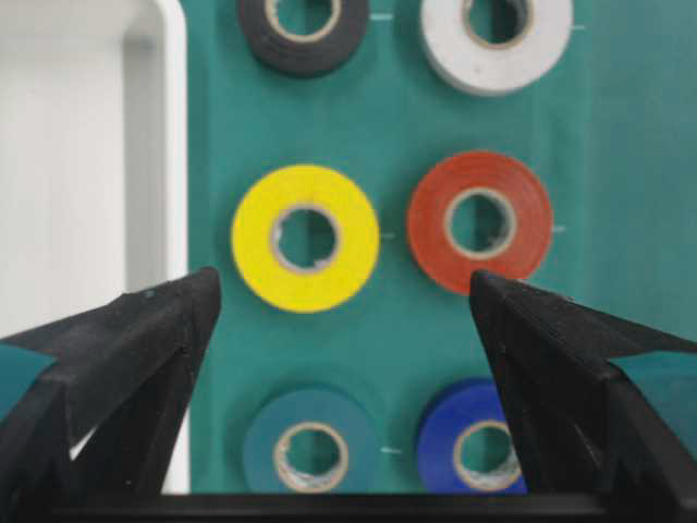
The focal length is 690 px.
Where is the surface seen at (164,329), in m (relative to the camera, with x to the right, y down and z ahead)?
(-0.029, 0.012, 0.117)

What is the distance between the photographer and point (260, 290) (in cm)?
35.8

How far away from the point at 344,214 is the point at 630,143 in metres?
0.162

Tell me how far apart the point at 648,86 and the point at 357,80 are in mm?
159

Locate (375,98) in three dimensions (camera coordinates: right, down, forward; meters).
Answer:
(0.021, -0.085, 0.373)

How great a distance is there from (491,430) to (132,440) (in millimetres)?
294

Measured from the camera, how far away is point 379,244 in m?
0.376

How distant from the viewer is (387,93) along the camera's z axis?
37.2cm

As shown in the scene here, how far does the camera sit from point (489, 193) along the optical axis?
1.171 feet

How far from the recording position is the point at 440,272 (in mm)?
358

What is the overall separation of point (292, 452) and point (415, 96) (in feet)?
0.673

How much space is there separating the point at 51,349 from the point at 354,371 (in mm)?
297

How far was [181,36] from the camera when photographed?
34.4cm

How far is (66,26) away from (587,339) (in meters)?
0.353

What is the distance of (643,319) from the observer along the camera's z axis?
382 mm

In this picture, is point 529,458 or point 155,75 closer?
point 529,458

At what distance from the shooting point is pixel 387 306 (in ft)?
1.239

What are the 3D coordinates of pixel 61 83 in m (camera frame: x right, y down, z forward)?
(-0.150, -0.095, 0.376)

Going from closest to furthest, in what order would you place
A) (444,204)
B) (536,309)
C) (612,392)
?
1. (612,392)
2. (536,309)
3. (444,204)

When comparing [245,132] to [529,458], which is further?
[245,132]

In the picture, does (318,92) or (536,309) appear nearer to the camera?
(536,309)

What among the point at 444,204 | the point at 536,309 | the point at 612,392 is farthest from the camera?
the point at 444,204

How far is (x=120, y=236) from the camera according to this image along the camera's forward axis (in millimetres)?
381
